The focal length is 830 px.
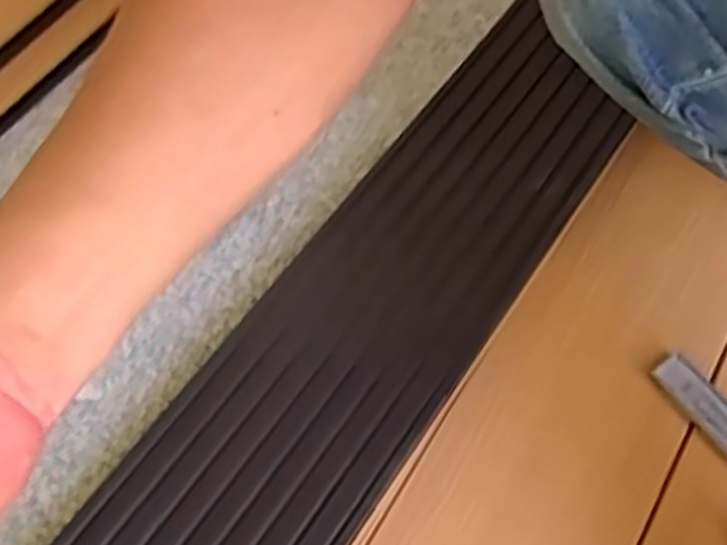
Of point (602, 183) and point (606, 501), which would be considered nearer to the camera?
point (606, 501)

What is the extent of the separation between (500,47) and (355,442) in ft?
1.245

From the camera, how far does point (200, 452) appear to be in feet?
1.798

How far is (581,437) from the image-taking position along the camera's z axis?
1.815 feet

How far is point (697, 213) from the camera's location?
64.5 cm

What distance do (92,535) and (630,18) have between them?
0.426m

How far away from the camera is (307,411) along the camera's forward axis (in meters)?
0.555

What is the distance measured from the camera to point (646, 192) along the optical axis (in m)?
0.656

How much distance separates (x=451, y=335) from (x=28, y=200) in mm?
309

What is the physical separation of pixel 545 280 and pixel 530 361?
2.77 inches

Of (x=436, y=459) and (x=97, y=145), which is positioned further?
(x=436, y=459)

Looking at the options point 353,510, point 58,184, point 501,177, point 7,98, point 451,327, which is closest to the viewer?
point 58,184

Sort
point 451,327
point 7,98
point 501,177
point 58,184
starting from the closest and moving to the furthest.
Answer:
point 58,184 → point 451,327 → point 501,177 → point 7,98

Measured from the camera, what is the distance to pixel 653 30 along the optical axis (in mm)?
337

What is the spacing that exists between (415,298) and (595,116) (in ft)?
0.748

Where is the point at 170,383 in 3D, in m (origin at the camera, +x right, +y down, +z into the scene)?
(-0.141, 0.083, 0.640)

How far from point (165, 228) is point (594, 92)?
0.447 metres

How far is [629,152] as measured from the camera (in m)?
0.671

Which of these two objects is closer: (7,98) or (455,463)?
(455,463)

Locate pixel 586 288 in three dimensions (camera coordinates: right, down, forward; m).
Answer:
(0.169, 0.012, 0.617)

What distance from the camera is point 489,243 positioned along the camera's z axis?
61.4 centimetres

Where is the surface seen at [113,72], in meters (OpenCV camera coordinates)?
(-0.097, -0.078, 0.350)

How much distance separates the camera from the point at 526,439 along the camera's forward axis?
1.813 feet
